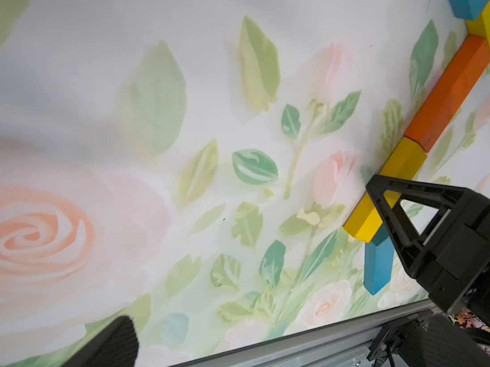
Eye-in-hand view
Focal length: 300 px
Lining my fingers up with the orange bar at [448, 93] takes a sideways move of 13 centimetres to the right.
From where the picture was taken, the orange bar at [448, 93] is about 23 centimetres away.
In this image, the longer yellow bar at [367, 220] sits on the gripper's right.
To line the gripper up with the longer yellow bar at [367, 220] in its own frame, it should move 7 centimetres to the right and 6 centimetres down.
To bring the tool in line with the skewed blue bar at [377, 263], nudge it right.
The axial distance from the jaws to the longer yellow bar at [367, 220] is 14 centimetres.
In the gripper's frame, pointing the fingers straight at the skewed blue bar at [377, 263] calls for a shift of 9 centimetres to the right and 13 centimetres down.
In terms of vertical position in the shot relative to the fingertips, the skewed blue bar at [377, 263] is further up.
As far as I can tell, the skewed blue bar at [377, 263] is 30 centimetres from the camera.
